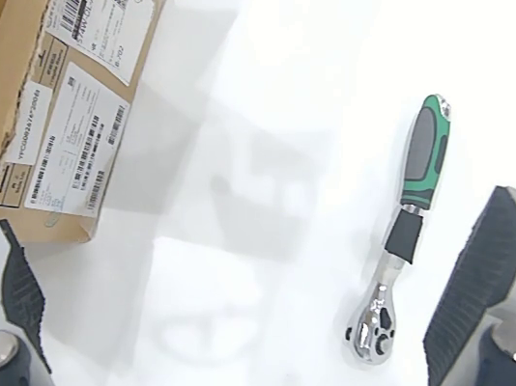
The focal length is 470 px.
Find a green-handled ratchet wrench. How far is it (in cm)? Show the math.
Position in the image: (371, 334)
Edge pixels: (362, 362), (437, 94)
Span in the image = sqrt((437 - 362)^2 + (362 - 94)^2) = 278 px
True span ≈ 20.3 cm
Depth = focal length * true span / span in the image = 470 * 20.3 / 278 = 34.3 cm
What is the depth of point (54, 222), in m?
0.335
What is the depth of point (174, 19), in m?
0.405
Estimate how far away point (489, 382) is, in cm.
7.2
